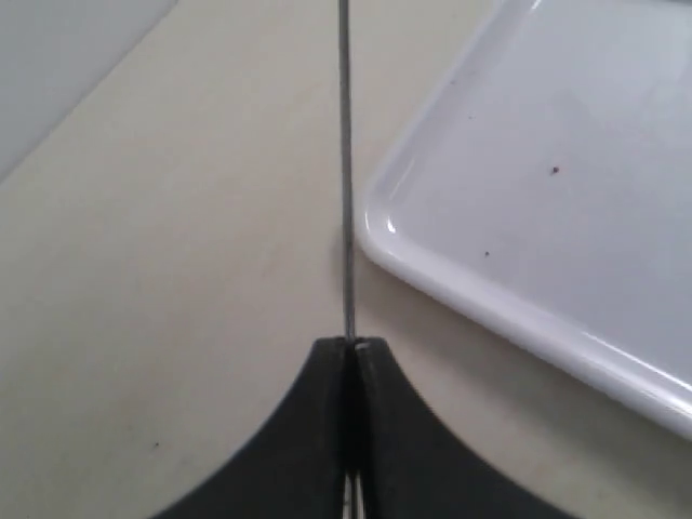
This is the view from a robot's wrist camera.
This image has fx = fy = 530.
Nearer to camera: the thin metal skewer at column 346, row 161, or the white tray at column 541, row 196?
the white tray
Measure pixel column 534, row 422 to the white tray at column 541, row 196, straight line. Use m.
Around 0.088 m.
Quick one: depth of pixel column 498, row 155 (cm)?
23.1 cm.
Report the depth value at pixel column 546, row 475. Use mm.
173 mm or so.
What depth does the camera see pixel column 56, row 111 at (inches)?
Around 13.8 in.
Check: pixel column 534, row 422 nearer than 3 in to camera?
no
